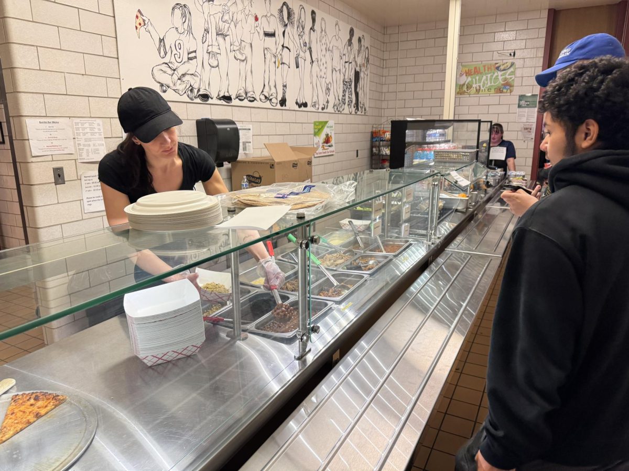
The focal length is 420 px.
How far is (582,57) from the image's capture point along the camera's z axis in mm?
1439

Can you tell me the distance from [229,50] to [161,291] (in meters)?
3.40

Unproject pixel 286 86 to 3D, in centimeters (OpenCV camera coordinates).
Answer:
(-33, -177, 499)

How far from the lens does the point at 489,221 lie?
3809 mm

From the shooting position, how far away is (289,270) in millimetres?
1638

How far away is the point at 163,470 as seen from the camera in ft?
3.15

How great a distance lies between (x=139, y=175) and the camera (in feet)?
6.45

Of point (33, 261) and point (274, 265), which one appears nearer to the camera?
point (33, 261)

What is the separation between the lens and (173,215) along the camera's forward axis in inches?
48.7

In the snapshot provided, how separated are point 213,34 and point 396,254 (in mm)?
2794

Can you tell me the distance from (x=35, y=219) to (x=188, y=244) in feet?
7.15

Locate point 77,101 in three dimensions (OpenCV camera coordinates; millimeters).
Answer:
(-1601, -904, 2844)

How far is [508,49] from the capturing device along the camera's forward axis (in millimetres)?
6723

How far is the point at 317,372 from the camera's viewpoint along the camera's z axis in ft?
4.96

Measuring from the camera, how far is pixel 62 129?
2.78m

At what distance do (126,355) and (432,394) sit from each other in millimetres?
1018

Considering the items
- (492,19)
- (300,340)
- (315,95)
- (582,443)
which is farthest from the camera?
(492,19)

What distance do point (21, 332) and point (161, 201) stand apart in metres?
0.63

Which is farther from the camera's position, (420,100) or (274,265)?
(420,100)

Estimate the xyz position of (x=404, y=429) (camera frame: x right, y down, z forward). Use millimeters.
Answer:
(271, 586, 1269)

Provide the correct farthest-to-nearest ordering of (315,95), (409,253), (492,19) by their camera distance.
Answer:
(492,19)
(315,95)
(409,253)

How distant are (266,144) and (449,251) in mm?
2032

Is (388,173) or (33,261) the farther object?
(388,173)
